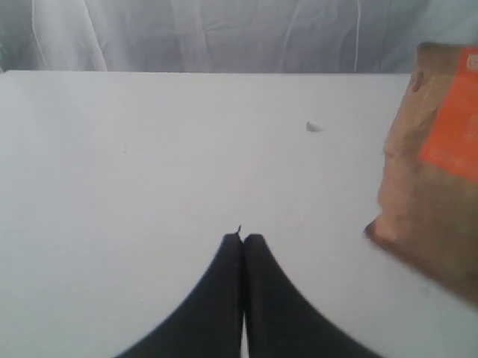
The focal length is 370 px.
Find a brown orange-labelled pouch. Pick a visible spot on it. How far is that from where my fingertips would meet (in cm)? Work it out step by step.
Where the fingertips would meet: pixel (242, 260), depth ≈ 12.0 cm
Brown orange-labelled pouch: pixel (426, 225), depth ≈ 29.3 cm
Forward = object depth - fingertip depth = 29.3 - 12.0 = 17.3 cm
Right of the fingertips ≈ 14.7 cm
Down from the fingertips ≈ 1.8 cm
Straight-line distance = √(forward² + right² + down²) = √(17.3² + 14.7² + 1.8²) = 22.8 cm
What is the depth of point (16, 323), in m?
0.28
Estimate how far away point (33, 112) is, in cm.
60.7
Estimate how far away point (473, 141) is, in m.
0.24
